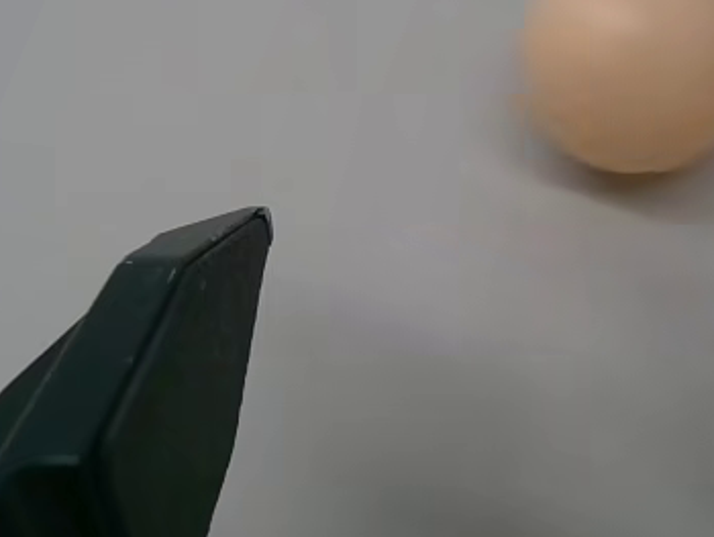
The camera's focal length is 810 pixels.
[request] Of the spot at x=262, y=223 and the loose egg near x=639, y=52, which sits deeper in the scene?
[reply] the loose egg near x=639, y=52
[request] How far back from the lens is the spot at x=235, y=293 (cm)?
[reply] 9.3 cm
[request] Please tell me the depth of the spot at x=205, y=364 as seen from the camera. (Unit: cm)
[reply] 8.1 cm
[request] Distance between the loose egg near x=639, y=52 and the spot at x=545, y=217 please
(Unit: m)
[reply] 0.034 m
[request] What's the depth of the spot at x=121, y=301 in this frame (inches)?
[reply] 2.9 in
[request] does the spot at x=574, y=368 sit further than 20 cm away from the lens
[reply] no
